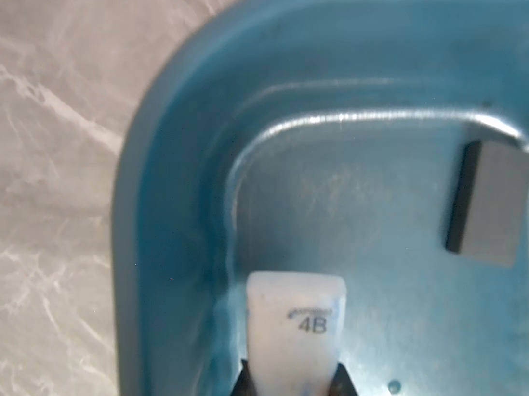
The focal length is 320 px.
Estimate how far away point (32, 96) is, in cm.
12.3
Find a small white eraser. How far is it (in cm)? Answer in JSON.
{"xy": [297, 303], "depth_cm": 8.0}
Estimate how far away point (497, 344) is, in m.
0.139
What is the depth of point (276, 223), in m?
0.128
